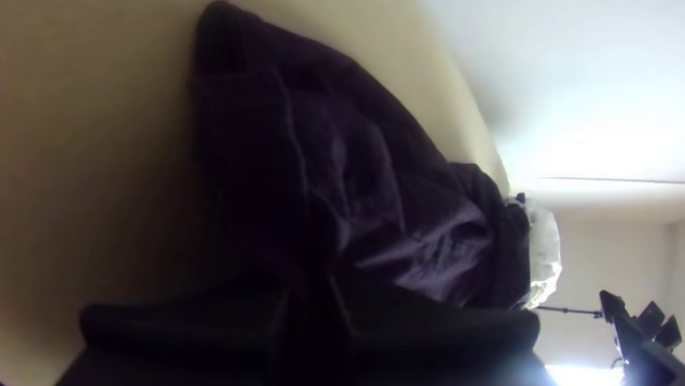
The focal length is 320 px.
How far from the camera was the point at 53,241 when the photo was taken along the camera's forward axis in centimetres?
7.6

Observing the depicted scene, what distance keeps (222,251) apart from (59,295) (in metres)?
0.08

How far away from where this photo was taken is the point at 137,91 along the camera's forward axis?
0.10 m

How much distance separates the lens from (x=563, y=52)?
1.453ft

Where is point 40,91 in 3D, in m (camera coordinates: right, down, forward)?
(-0.102, -0.034, 0.068)

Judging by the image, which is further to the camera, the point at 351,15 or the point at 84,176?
the point at 351,15

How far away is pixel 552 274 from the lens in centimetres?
65.3

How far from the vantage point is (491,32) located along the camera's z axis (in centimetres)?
46.4

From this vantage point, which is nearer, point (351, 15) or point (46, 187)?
point (46, 187)

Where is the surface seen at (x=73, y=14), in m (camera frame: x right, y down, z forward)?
(-0.098, -0.066, 0.071)

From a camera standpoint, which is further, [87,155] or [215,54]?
[215,54]

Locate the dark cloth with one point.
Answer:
(348, 166)

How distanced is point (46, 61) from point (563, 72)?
73.2 cm

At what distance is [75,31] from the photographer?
2.91 inches

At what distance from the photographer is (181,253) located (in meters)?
0.12

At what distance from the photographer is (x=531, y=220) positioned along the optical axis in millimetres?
717

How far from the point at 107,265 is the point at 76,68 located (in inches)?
2.95

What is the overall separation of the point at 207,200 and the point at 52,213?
0.07 meters
